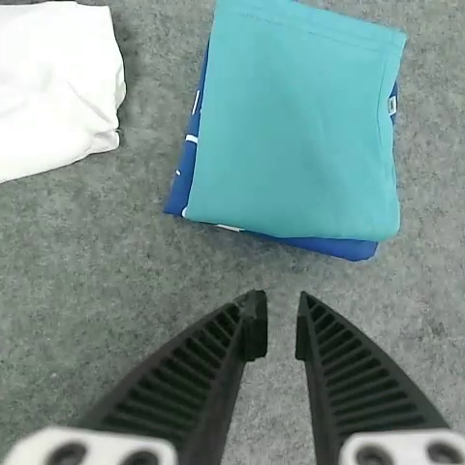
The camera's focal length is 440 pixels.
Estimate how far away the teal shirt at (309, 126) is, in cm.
30.5
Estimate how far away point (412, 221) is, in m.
0.37
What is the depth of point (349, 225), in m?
0.29
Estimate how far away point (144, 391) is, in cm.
8.7
